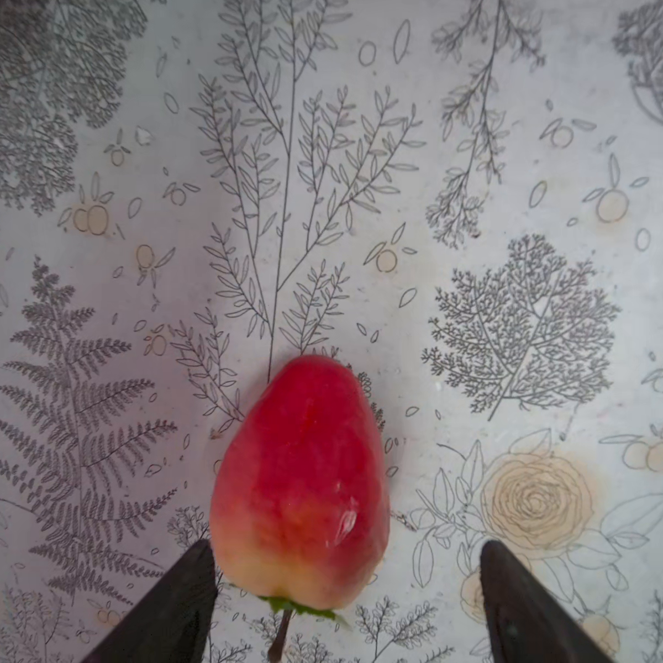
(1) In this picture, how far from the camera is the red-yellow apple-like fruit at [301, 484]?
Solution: approximately 109 mm
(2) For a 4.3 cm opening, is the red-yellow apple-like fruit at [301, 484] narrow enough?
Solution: no
